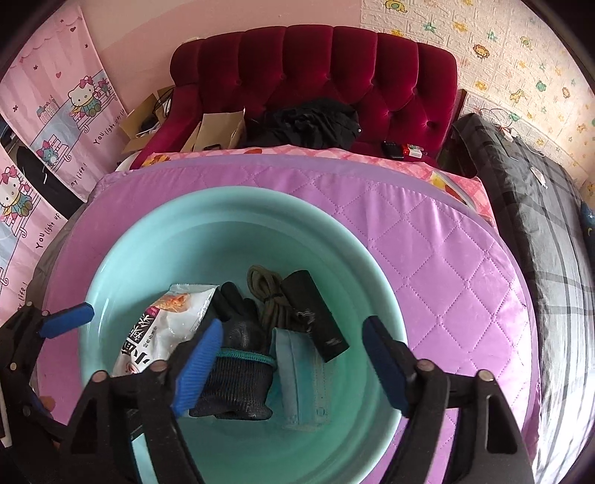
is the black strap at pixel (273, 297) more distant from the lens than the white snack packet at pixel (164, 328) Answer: Yes
